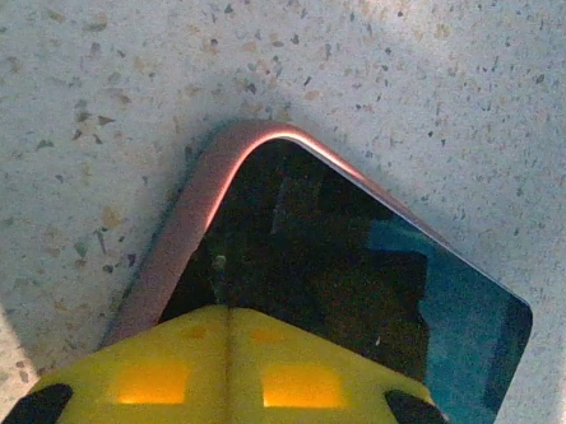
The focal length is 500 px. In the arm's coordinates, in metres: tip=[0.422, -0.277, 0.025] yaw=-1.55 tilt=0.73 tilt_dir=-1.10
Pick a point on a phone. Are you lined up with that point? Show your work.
Phone: at (279, 231)
Spot straight below the gripper: (187, 309)
Gap right in the picture: about 0.015 m
Gap up in the picture: about 0.018 m
Picture right, in the arm's axes = (cos(yaw), sin(yaw)) = (cos(-1.55), sin(-1.55)) = (0.021, -1.000)
Picture up, in the arm's axes = (-sin(yaw), cos(yaw)) = (1.000, 0.021)
Move = gap right * picture right + gap up * picture up = 0.015 * (0.021, -1.000) + 0.018 * (1.000, 0.021) = (0.018, -0.015) m
Goal = tip + move = (0.422, -0.277) + (0.018, -0.015) = (0.440, -0.292) m
Length of the move = sqrt(0.018^2 + (-0.015)^2) = 0.023 m
Lined up (within 0.02 m)? 0.023 >= 0.02, so no
